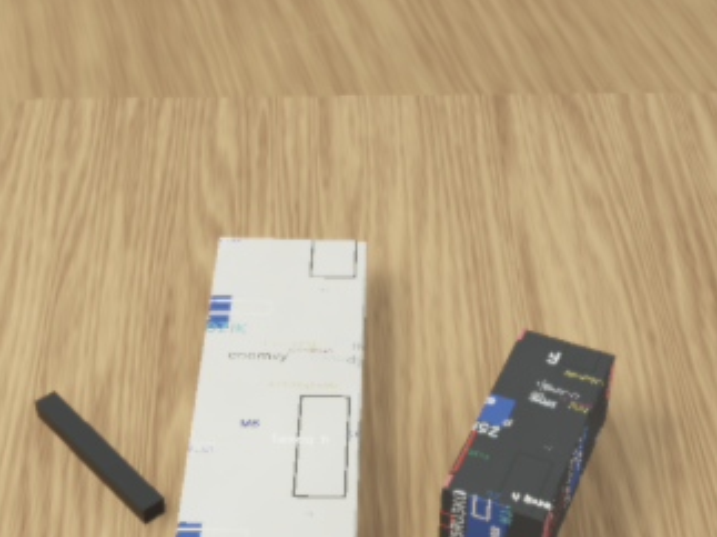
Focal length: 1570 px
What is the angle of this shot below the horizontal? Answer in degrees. 41
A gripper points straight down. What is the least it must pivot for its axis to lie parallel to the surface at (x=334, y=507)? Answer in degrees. 90
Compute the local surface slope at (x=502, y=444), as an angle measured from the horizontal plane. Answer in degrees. 0
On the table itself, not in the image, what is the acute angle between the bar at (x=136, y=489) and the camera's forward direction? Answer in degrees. 42
